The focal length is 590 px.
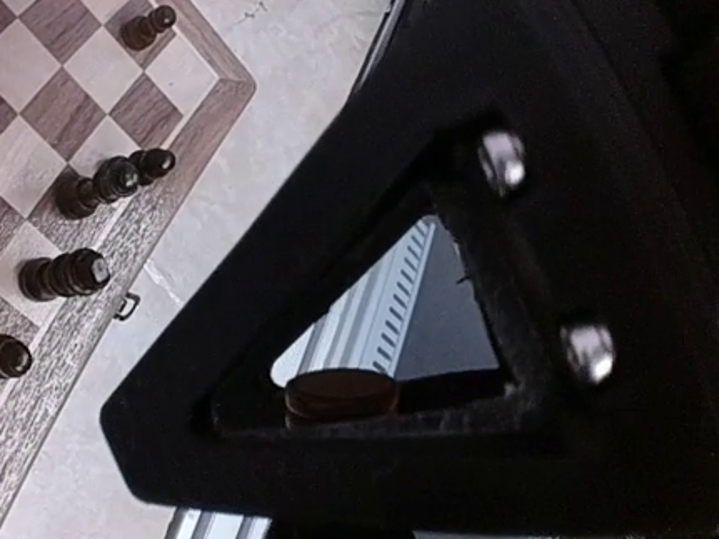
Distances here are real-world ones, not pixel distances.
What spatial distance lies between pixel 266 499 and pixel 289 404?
0.050 ft

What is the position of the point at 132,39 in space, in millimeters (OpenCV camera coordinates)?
(-102, -104, 239)

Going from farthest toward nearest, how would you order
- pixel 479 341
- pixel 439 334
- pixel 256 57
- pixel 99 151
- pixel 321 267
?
pixel 479 341, pixel 439 334, pixel 256 57, pixel 99 151, pixel 321 267

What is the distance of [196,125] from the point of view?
0.274m

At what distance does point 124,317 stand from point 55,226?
2.04 inches

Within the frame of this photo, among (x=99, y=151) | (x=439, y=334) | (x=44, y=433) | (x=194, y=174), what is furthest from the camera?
(x=439, y=334)

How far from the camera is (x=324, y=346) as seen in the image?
1.219 feet

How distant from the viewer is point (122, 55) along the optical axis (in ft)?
0.791

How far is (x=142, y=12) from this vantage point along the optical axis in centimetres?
25.0

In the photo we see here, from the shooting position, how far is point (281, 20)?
1.193ft

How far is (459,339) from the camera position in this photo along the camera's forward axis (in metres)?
0.505

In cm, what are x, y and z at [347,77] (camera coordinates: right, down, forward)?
(-0.8, -14.0, 41.7)

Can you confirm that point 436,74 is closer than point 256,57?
Yes

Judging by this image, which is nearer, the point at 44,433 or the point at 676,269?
the point at 676,269

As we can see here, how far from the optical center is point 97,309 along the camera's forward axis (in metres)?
0.227

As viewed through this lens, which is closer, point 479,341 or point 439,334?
point 439,334

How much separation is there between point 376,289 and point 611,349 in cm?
37.2

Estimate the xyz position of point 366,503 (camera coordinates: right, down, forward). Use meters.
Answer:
(0.001, 0.027, 0.065)

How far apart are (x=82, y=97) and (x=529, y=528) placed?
23.9 centimetres

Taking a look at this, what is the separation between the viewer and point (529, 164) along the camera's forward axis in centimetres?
4.6

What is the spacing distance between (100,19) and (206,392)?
8.86 inches

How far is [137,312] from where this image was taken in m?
0.269

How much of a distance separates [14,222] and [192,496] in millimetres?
170
